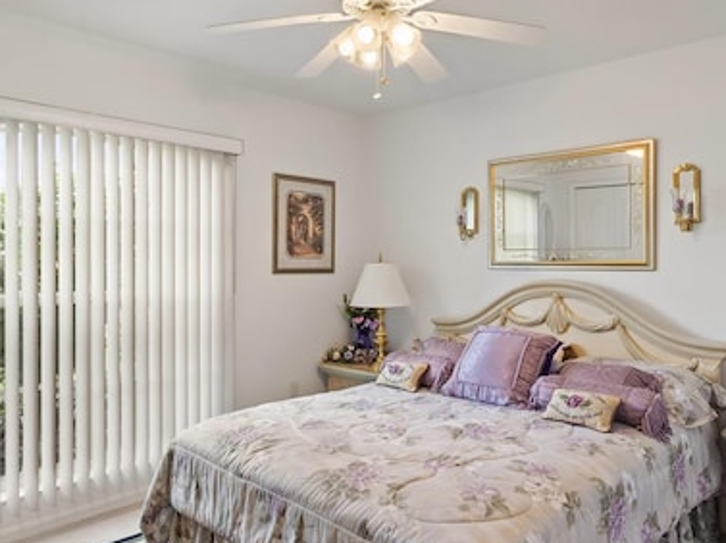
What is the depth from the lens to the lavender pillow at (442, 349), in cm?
381.4
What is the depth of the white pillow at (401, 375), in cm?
362.3
